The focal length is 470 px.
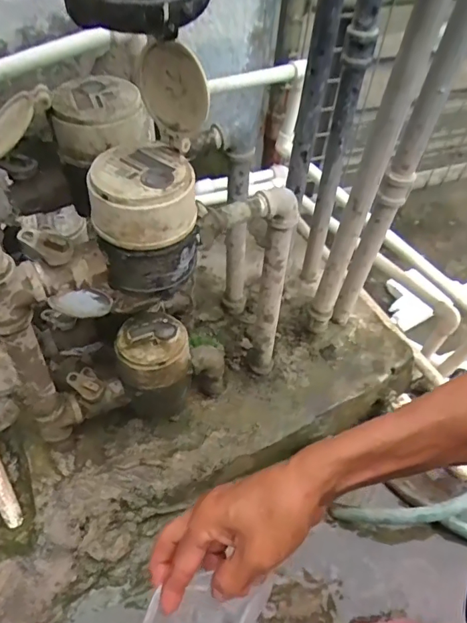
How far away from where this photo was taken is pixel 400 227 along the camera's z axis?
120.6 centimetres

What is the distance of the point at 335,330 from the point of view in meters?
0.744

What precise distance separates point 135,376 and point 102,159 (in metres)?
0.241

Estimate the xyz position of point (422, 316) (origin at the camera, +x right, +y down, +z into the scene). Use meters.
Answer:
(0.408, 0.011, 1.023)

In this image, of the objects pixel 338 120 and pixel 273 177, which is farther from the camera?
pixel 273 177

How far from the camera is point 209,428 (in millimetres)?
639

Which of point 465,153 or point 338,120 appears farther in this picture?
point 465,153

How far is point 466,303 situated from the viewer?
0.688 meters

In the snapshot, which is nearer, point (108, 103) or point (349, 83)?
point (108, 103)

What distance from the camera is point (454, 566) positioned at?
59.2 centimetres

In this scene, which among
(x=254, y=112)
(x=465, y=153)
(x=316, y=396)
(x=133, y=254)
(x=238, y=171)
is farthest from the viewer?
(x=465, y=153)

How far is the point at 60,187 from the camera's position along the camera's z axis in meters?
0.430

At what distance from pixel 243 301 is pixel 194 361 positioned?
19.9 centimetres

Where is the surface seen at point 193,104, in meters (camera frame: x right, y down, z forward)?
(-0.029, -0.148, 0.340)

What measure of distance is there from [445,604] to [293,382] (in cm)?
32.5

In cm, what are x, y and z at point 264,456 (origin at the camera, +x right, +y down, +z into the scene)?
(4.1, 19.3, 63.2)

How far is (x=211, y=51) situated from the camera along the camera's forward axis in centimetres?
72.0

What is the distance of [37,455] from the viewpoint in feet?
1.936

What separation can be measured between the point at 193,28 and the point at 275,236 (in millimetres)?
386

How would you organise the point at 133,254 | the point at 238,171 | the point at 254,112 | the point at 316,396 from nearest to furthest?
the point at 133,254 < the point at 238,171 < the point at 316,396 < the point at 254,112

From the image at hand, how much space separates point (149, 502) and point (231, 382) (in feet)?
0.621

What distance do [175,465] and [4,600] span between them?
22.5 cm

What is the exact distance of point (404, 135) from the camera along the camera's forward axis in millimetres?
475
